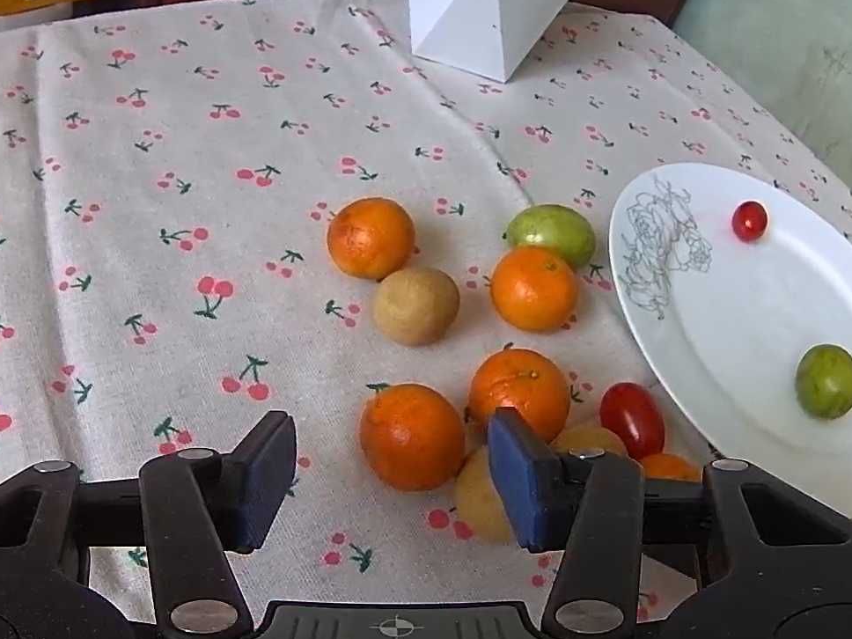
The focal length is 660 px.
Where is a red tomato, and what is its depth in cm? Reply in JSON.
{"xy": [633, 418], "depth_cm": 20.8}
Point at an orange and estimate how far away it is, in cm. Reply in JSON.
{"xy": [413, 438], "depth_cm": 17.2}
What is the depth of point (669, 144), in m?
0.371
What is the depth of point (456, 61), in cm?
36.5
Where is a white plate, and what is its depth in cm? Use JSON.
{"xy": [732, 311], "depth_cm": 27.4}
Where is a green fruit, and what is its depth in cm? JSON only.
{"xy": [552, 231], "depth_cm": 25.4}
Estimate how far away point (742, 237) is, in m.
0.304
